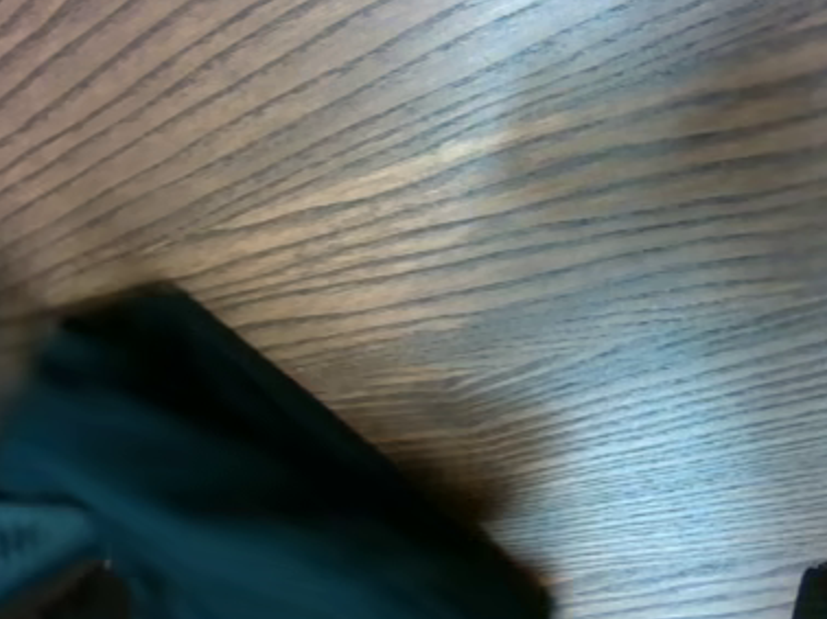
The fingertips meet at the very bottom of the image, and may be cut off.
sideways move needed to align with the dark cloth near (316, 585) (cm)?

left 5 centimeters

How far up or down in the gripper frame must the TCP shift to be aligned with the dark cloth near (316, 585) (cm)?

down 11 centimeters

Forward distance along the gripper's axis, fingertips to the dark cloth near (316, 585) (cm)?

12 centimeters

